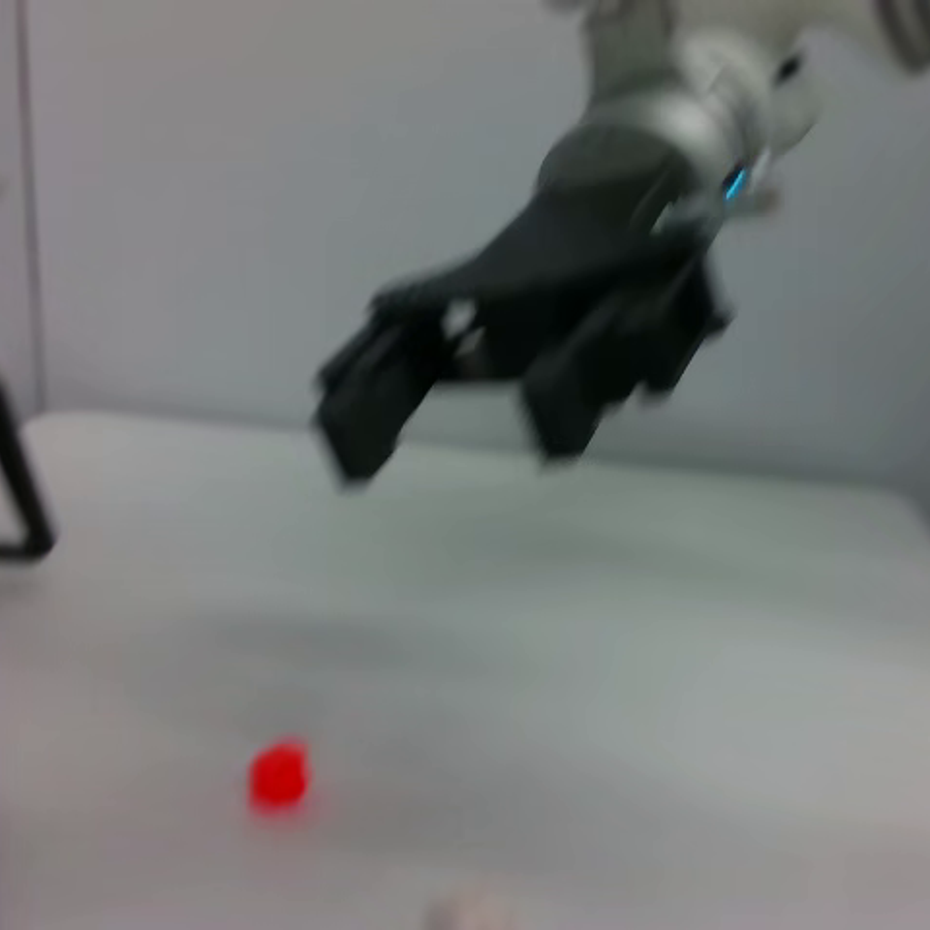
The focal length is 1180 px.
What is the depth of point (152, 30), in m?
0.800
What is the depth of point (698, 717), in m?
0.452
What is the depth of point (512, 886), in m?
0.342
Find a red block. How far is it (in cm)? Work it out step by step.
Location: (278, 775)
Endpoints: (279, 743), (279, 816)
Span in pixels = 816 - 743 = 73 px
Actual span ~ 2.3 cm
Depth = focal length * actual span / span in pixels = 1180 * 2.3 / 73 = 37.2 cm
